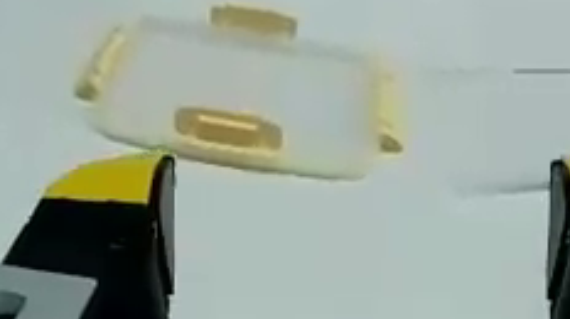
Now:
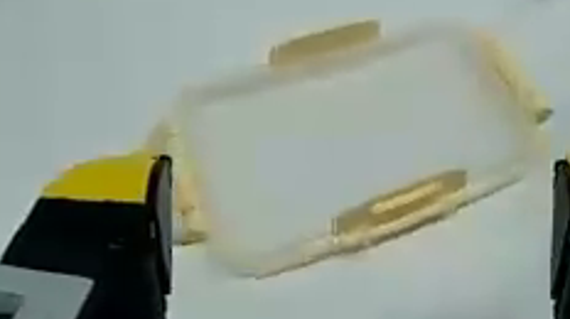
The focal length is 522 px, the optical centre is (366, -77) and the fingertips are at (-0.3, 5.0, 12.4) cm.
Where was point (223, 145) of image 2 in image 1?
[147, 59]
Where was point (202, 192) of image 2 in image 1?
[113, 72]
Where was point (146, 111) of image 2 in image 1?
[111, 16]
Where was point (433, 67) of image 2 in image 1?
[322, 75]
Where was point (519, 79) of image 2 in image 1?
[385, 112]
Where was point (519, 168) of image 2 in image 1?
[346, 170]
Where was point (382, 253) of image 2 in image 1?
[202, 167]
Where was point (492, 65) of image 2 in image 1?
[371, 94]
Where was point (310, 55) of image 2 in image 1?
[238, 27]
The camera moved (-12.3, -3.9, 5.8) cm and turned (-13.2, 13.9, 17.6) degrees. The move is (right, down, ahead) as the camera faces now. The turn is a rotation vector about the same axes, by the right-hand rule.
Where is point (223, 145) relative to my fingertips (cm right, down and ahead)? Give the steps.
Match in image 1: (147, 59)
Lens distortion: significant, but it mostly cancels in the depth
With the camera's turn undone = (147, 59) rotated by (13.2, -13.9, -17.6) degrees = (36, 31)
Parallax in x = 36 − 223 = -187 px
Pixels from centre = 36 − 366 = -330 px
Depth = (focal length × move right − pixels from centre × move ahead) / parallax = (522 × (-12.3) − (-330) × 5.8) / (-187) = (-6420.6 − (-1914)) / (-187) = -4506.6 / (-187) = 24.1 cm
Right of the camera ≈ -7.3 cm
Down from the camera ≈ 11.3 cm
From the fingertips = (right, down, depth) − fingertips = (-7.3, 11.3, 24.1) − (-0.3, 5.0, 12.4) = (-7.0, 6.3, 11.7) cm
Is that point where the fingertips would close? no
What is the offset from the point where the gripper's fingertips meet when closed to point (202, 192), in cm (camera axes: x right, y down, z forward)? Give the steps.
Match in image 1: (113, 72)
Lens distortion: significant, but it mostly cancels in the depth
With the camera's turn undone = (113, 72) rotated by (13.2, -13.9, -17.6) degrees = (3, 57)
Parallax in x = 3 − 202 = -199 px
Pixels from centre = 3 − 366 = -363 px
Depth = (focal length × move right − pixels from centre × move ahead) / parallax = (522 × (-12.3) − (-363) × 5.8) / (-199) = (-6420.6 − (-2105.4)) / (-199) = -4315.2 / (-199) = 21.7 cm
Right of the camera ≈ -7.9 cm
Down from the camera ≈ 12.9 cm
From the fingertips = (right, down, depth) − fingertips = (-7.9, 12.9, 21.7) − (-0.3, 5.0, 12.4) = (-7.6, 7.9, 9.3) cm
Is that point where the fingertips would close? no
